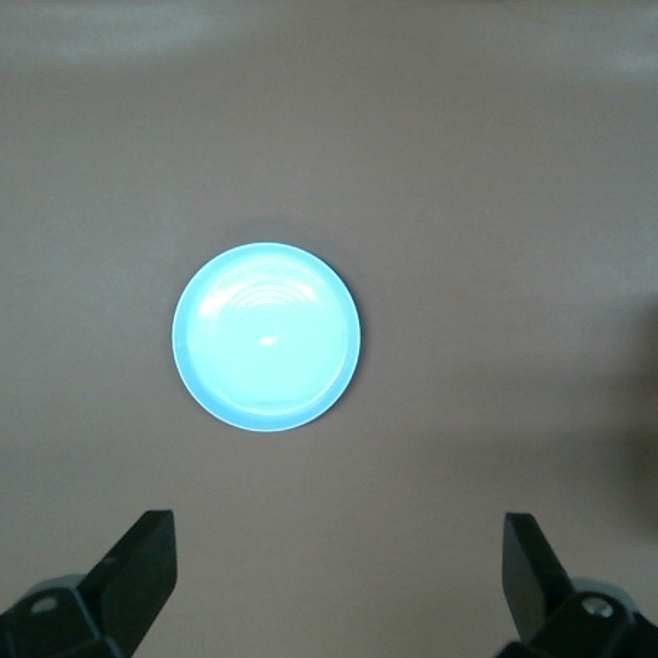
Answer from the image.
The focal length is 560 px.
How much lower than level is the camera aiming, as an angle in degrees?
84°

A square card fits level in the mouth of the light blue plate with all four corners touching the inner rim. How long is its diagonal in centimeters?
17.4 centimeters

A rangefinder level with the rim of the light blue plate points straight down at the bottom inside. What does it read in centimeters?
1.2 centimeters

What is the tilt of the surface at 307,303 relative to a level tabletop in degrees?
3°

